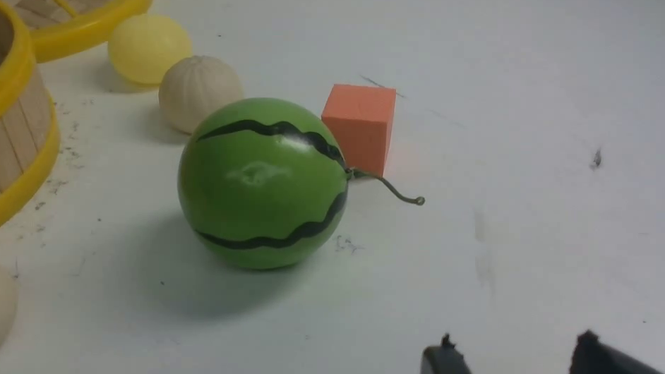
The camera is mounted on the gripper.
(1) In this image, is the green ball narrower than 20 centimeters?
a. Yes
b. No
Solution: a.
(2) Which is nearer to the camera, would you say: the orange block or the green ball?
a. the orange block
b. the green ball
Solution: b.
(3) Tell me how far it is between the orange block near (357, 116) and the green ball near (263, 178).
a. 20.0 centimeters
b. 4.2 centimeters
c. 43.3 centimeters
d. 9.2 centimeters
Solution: d.
